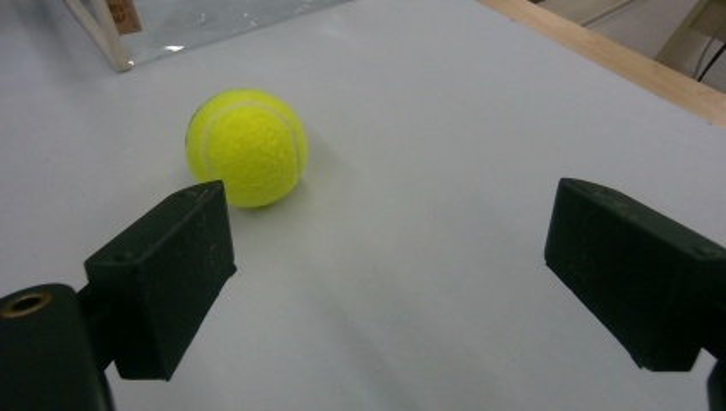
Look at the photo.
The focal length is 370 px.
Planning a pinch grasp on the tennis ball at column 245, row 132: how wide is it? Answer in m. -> Something like 0.061 meters.
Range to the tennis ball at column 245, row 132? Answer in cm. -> Approximately 18.3 centimeters.
